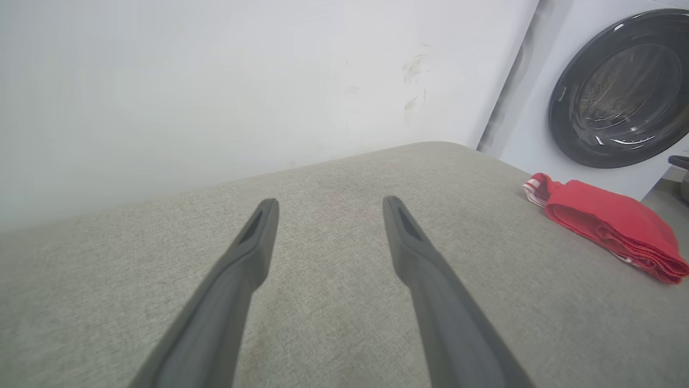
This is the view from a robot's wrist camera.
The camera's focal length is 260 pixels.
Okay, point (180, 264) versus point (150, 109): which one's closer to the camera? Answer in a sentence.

Between point (180, 264) and point (150, 109), the one more in the foreground is point (180, 264).

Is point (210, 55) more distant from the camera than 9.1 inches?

yes

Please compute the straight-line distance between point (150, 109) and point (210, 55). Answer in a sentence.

Between point (150, 109) and point (210, 55), the distance is 4.7 inches.

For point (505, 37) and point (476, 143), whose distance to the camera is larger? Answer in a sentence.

Given point (505, 37) and point (476, 143), the farther one from the lens is point (476, 143).

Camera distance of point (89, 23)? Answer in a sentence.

The estimated depth of point (89, 23) from the camera is 11.8 inches.

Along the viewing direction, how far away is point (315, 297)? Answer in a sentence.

The camera sees point (315, 297) at a depth of 7.5 inches.

